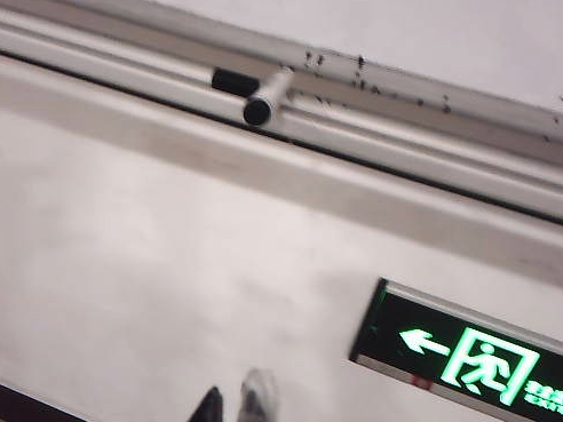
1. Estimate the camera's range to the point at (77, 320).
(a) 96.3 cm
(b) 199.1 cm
a
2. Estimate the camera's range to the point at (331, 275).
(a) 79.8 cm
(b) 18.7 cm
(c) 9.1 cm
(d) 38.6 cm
a
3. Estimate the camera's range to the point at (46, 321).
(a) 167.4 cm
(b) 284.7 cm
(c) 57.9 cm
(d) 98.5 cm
d
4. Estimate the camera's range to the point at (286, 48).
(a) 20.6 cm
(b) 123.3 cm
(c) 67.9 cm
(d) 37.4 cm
d
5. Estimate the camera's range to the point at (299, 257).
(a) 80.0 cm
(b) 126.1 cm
a
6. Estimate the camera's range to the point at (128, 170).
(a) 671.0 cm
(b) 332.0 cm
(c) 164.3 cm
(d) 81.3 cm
d
